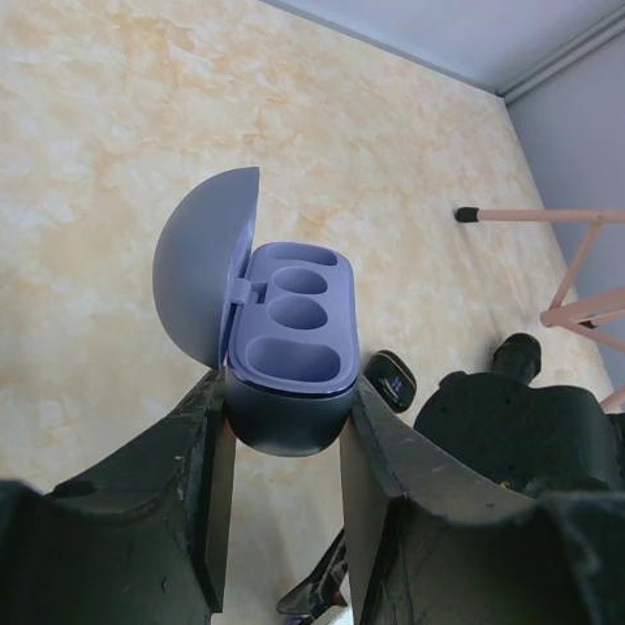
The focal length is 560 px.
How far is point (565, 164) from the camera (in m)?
0.909
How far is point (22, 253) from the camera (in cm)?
33.8
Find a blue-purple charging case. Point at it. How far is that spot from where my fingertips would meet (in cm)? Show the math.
Where the fingertips would meet: pixel (285, 385), depth ≈ 14.9 cm
Blue-purple charging case: pixel (254, 309), depth ≈ 12.4 cm
Forward = object depth − fingertip depth = 12.4 − 14.9 = -2.5 cm
Right of the fingertips ≈ -0.7 cm
Down from the fingertips ≈ -2.0 cm
Distance = √(forward² + right² + down²) = √((-2.5)² + (-0.7)² + (-2.0)²) = 3.3 cm
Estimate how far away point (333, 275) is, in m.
0.140
